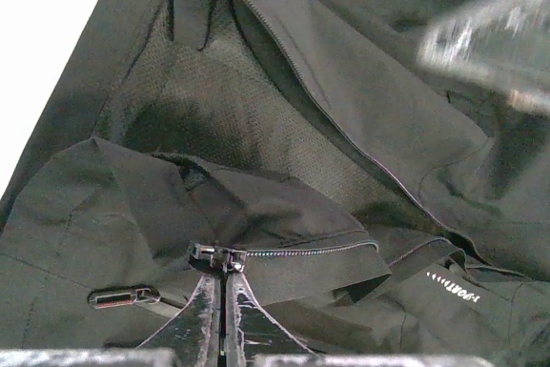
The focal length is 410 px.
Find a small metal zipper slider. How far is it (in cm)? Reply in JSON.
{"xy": [104, 299], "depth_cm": 22.4}
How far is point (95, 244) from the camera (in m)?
0.222
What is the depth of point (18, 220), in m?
0.199
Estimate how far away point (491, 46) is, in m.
0.150
